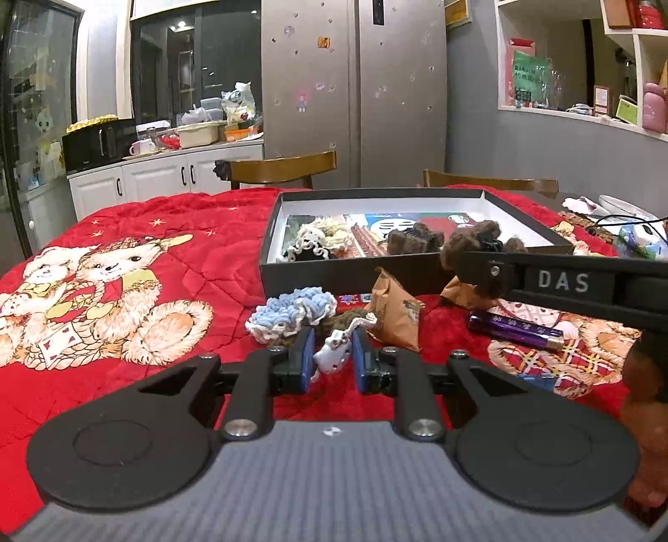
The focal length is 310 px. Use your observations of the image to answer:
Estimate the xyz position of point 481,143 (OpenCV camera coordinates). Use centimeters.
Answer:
(71.7, -58.2, 133.1)

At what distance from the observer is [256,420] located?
0.203 feet

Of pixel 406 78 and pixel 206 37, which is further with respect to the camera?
pixel 206 37

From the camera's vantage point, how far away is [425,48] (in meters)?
1.270

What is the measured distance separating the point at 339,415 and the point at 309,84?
143.9cm

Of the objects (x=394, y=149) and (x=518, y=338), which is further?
(x=394, y=149)

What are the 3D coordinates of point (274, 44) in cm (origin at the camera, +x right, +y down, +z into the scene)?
(-27.1, -99.1, 115.1)

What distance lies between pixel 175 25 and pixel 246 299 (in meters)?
2.487

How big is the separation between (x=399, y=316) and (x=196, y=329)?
159 mm

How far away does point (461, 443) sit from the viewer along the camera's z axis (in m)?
0.051

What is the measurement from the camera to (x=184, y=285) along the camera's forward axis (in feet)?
0.960

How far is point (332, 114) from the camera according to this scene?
4.450ft

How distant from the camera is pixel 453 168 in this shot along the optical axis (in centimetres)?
159.6

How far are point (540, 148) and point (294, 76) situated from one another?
3.619ft

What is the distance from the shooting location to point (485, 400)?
0.066m

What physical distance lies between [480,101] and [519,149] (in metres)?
0.357

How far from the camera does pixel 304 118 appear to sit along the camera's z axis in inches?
52.74

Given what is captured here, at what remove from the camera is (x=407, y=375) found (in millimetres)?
85

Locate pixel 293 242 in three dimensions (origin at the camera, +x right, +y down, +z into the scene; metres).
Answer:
(-0.048, -0.024, 0.363)

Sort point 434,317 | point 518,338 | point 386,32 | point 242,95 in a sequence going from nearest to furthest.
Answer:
1. point 518,338
2. point 434,317
3. point 386,32
4. point 242,95

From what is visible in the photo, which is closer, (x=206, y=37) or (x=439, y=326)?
(x=439, y=326)

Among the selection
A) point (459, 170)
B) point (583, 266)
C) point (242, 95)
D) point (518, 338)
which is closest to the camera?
point (583, 266)

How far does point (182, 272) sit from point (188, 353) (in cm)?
13.9
